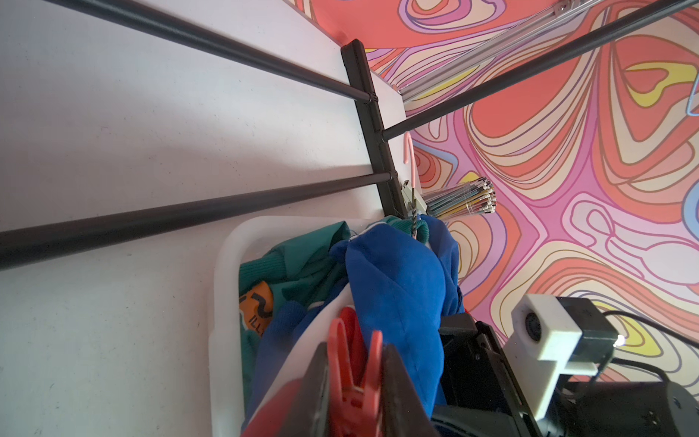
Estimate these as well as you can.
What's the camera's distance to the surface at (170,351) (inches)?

The camera is 7.9 inches from the surface at (170,351).

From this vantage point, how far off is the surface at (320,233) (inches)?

I'd estimate 8.4 inches.

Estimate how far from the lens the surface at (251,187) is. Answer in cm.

The camera is 28.6 centimetres from the surface at (251,187).

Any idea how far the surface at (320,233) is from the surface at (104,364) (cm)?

Roughly 16.8 centimetres in a straight line.

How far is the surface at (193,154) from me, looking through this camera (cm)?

Maybe 24.2 centimetres.

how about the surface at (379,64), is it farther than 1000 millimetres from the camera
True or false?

false

